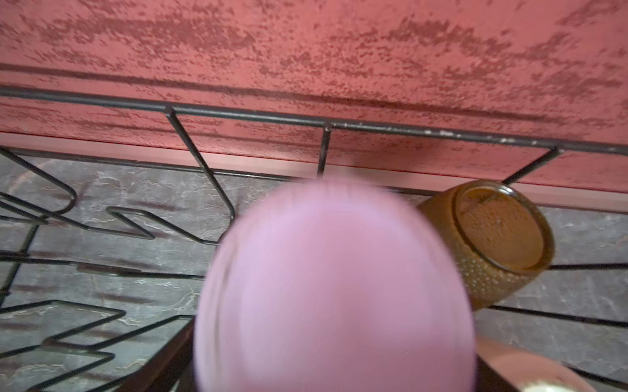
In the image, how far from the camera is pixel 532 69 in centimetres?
12.1

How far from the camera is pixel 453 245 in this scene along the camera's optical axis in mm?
111

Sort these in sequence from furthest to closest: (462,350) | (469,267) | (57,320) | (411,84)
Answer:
(57,320) > (411,84) > (469,267) > (462,350)

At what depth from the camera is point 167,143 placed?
21.6 centimetres

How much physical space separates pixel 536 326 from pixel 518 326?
0.016 metres

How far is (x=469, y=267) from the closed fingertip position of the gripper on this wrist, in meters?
0.082

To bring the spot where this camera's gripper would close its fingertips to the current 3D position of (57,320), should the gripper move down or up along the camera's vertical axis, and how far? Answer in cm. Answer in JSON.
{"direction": "down", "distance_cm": 4.6}

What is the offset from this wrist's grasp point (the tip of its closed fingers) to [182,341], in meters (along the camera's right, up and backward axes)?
(-0.041, 0.004, 0.022)

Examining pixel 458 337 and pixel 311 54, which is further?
pixel 311 54

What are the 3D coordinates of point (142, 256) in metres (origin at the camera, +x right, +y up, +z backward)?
(-0.145, -0.054, -0.191)

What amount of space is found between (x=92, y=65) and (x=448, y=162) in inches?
11.11

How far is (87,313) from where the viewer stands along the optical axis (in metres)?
0.176

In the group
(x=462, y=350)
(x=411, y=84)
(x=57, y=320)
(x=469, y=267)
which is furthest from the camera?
(x=57, y=320)

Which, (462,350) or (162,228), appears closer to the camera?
(462,350)

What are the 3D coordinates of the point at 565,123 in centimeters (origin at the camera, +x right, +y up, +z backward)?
(18.0, 4.4, -15.6)

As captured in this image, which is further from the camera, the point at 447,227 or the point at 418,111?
the point at 418,111

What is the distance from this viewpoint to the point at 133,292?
0.182 metres

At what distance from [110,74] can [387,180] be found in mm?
233

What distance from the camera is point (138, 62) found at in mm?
135

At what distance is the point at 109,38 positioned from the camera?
12.3 cm

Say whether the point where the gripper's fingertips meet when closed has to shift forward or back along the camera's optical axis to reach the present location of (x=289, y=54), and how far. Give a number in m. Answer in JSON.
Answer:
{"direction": "forward", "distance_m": 0.029}

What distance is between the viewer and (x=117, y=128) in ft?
0.664

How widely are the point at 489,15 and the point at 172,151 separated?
0.822ft

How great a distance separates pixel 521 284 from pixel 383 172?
0.137 m

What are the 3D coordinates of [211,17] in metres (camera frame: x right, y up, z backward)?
(-0.049, 0.080, -0.108)

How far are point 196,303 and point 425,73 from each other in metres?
0.227

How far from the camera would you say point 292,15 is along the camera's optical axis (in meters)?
0.104
